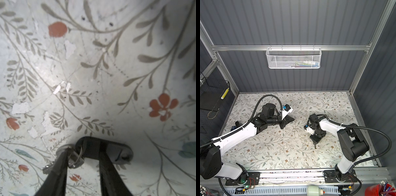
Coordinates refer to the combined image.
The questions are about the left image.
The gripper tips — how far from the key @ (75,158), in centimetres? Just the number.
0.6
